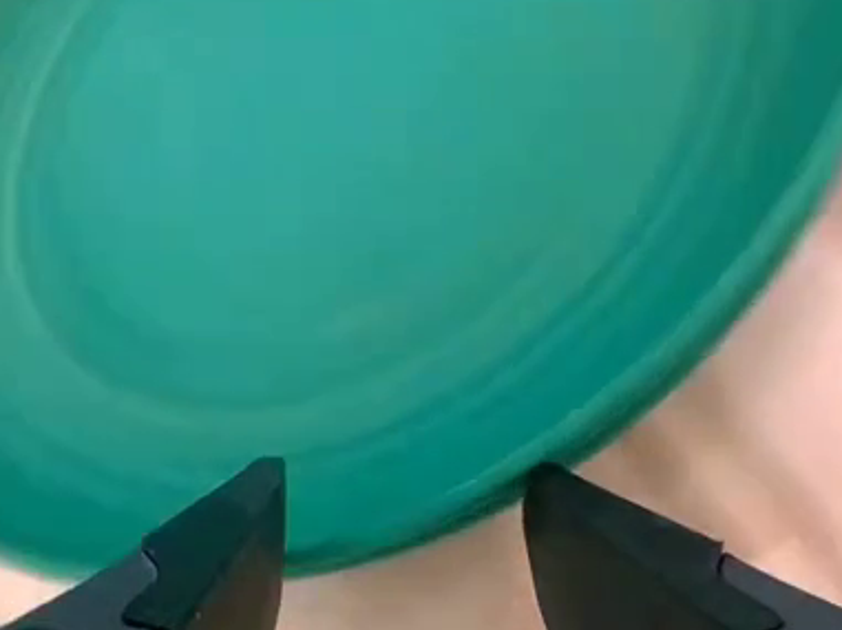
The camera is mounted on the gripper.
Relative to the camera, the plate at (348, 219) sits at a depth of 169 mm.
Lining my fingers up with the plate takes a sideways move of 9 mm left.
To point right at the plate, the image-frame shift for the gripper is up.
